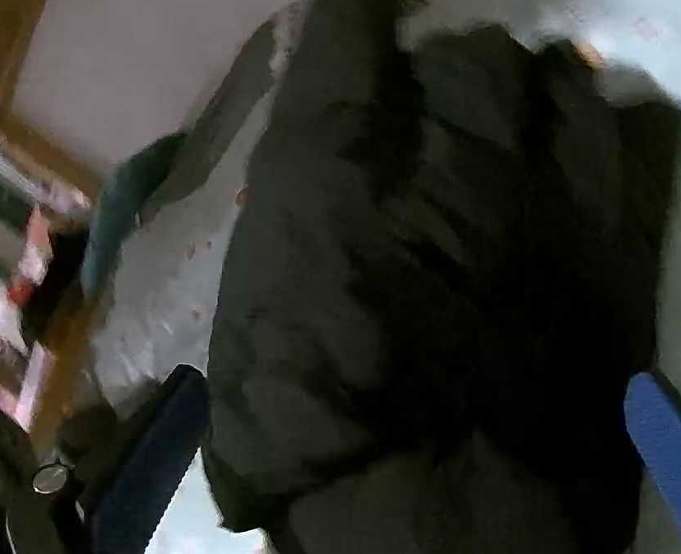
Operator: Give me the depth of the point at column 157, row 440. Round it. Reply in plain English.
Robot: Around 9 cm.
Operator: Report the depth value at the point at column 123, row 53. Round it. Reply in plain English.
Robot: Roughly 123 cm.
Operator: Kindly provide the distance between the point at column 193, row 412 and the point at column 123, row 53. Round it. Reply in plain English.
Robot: approx 142 cm
